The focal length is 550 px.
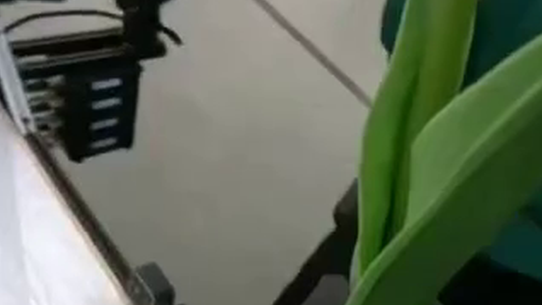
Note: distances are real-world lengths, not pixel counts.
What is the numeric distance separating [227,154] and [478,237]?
2.208 meters

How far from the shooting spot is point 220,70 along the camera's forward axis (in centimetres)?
271.0

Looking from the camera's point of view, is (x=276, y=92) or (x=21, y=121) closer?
(x=21, y=121)

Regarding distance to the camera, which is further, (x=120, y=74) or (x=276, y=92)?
(x=276, y=92)

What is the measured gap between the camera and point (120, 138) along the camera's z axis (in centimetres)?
103.1

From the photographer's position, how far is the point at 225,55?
2816 mm

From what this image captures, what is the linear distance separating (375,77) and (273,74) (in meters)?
0.634

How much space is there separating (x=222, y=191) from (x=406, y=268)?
6.702 feet

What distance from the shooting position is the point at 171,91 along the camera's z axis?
2475 mm

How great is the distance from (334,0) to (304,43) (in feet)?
2.279

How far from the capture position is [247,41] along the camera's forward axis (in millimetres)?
2977

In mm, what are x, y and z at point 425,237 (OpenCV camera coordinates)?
(21, 12, 74)

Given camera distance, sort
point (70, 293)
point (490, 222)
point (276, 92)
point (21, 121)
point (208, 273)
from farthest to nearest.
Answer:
point (276, 92) → point (208, 273) → point (21, 121) → point (70, 293) → point (490, 222)

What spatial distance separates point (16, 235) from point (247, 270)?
4.193 feet

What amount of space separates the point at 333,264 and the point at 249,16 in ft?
7.739

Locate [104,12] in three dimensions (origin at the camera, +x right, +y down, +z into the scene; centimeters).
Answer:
(-28.7, -24.1, 100.4)

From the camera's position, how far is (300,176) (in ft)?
7.549

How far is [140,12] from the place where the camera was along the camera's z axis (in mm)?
921

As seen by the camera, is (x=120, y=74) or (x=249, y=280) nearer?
(x=120, y=74)

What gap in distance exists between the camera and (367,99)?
2903 millimetres

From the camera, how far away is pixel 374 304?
0.077m

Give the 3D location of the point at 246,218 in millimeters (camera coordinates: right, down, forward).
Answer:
(-88, 248, 2039)

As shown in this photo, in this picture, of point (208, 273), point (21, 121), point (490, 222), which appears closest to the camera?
point (490, 222)
